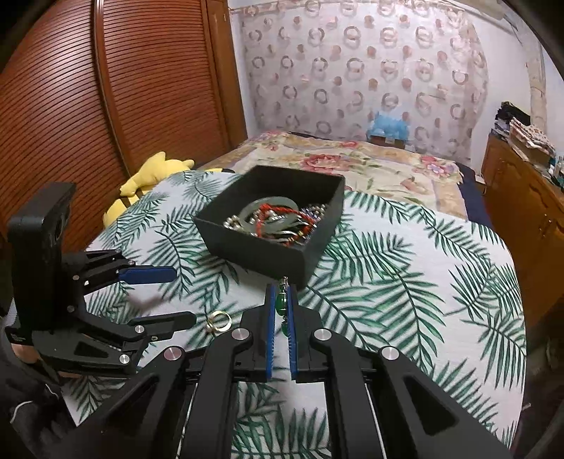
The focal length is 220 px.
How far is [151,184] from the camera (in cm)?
64.7

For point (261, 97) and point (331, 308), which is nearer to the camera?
point (331, 308)

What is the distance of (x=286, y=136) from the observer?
1375 mm

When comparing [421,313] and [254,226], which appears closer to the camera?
[421,313]

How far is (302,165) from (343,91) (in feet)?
3.790

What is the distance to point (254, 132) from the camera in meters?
2.269

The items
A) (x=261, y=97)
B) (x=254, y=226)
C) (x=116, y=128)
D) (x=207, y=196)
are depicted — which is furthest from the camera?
(x=261, y=97)

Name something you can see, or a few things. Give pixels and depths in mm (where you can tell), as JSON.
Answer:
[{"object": "green-bead chain", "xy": [280, 303]}, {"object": "box", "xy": [254, 258], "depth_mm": 207}, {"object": "yellow plush toy", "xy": [152, 177], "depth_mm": 634}, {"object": "ring", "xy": [219, 322]}, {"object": "slatted wooden door", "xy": [71, 124]}, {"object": "floral blanket", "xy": [353, 159], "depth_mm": 1085}]

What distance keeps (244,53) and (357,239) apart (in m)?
2.409

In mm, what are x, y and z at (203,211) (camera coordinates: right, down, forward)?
(-85, -30, 229)

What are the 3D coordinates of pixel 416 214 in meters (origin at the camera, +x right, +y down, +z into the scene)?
(0.193, -0.034, 0.265)

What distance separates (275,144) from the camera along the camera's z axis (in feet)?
4.255

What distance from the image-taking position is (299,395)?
0.133 meters

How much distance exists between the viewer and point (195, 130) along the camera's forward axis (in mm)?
1072

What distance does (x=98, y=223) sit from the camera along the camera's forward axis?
729mm

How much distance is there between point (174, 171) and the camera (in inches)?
27.36

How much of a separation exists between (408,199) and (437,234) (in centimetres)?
64.2

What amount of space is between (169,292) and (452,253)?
0.341 m
